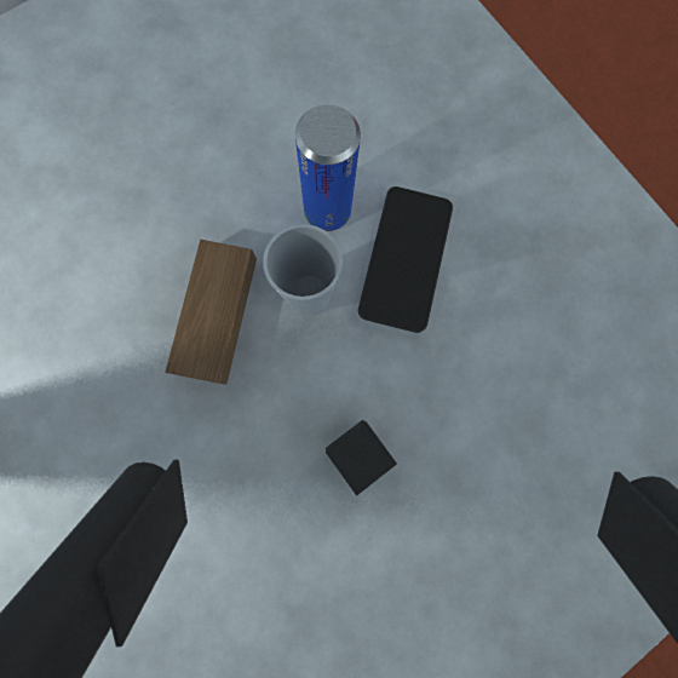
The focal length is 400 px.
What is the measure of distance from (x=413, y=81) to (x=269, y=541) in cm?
54.2

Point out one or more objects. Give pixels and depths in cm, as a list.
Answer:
- block [212,312]: 39.6 cm
- cup [303,266]: 40.8 cm
- phone [406,259]: 43.3 cm
- can [327,164]: 31.6 cm
- cube [360,457]: 36.1 cm

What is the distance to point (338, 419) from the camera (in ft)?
1.352

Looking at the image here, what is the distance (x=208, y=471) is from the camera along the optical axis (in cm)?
40.0

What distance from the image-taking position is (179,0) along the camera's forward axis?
1.593 ft

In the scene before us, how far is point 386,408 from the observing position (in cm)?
41.5

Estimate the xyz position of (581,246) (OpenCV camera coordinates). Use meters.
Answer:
(0.276, -0.105, 0.451)

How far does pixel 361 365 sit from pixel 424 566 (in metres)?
0.208

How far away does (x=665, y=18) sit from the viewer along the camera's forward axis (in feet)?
4.895

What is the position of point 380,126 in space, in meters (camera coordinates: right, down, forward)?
(0.049, -0.250, 0.467)

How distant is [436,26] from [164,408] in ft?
1.823

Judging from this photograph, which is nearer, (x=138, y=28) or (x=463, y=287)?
(x=463, y=287)

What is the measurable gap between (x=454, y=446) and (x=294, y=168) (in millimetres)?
354

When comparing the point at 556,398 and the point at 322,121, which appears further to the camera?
the point at 556,398

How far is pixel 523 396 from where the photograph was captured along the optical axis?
422 millimetres

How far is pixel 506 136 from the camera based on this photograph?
470 millimetres

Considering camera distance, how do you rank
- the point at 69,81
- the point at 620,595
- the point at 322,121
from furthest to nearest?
the point at 69,81, the point at 620,595, the point at 322,121

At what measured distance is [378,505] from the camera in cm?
40.0
